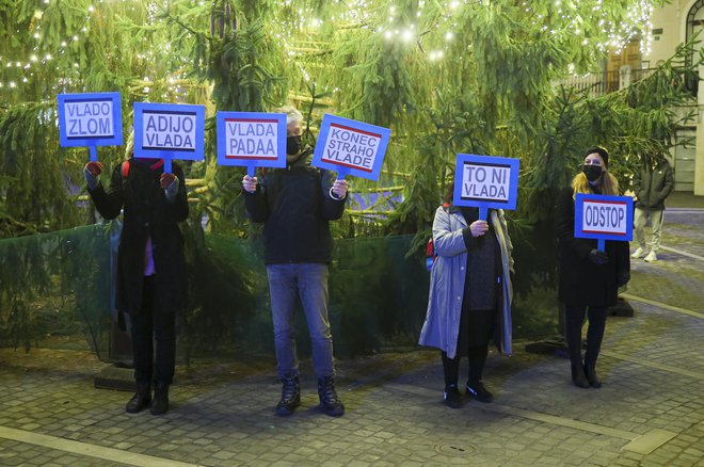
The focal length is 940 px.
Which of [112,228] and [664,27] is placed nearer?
[112,228]

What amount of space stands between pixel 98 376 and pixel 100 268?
2.88 feet

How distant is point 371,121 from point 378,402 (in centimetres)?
239

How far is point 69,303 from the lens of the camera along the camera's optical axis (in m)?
7.73

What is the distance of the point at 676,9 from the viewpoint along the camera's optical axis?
32.4 meters

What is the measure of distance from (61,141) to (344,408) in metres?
2.76

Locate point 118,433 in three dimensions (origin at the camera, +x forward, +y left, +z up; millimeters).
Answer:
(6164, 1532, -1315)

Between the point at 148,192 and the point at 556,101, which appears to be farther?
the point at 556,101

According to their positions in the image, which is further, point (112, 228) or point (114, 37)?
point (114, 37)

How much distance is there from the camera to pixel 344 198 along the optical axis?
20.9 ft

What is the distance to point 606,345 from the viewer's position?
884cm

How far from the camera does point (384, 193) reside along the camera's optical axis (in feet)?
31.7

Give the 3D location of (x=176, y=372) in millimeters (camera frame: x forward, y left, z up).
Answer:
(7684, 1438, -1141)

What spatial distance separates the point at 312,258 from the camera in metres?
6.47

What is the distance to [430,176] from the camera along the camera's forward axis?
789 centimetres

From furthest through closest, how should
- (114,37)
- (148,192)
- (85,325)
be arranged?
(114,37) → (85,325) → (148,192)

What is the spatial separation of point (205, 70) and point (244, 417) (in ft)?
8.71

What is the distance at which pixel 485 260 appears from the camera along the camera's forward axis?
685 centimetres

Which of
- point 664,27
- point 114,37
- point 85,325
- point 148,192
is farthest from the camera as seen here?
point 664,27

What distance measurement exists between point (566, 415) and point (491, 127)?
2.79 metres

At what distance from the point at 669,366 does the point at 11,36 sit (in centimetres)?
694

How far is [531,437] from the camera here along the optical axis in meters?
6.13

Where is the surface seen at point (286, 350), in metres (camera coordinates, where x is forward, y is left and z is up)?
(6.62, 0.46, -0.83)
